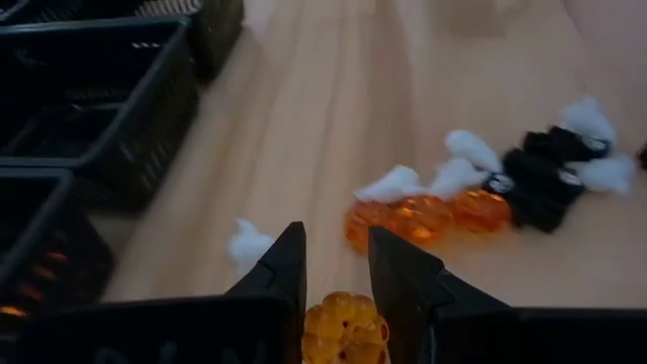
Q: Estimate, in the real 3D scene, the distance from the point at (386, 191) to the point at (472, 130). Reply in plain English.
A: The distance separating the point at (386, 191) and the point at (472, 130) is roughly 6.6 cm.
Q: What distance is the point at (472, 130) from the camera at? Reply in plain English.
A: The point at (472, 130) sits 17.6 cm from the camera.
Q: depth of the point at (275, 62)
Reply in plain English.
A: From where the picture was taken, the point at (275, 62) is about 24.0 cm away.
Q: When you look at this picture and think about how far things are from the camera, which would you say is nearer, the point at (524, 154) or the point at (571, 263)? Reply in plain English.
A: Of the point at (571, 263) and the point at (524, 154), the one nearer the lens is the point at (571, 263).
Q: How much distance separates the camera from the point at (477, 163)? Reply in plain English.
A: Along the camera's viewing axis, the point at (477, 163) is 15.2 cm out.
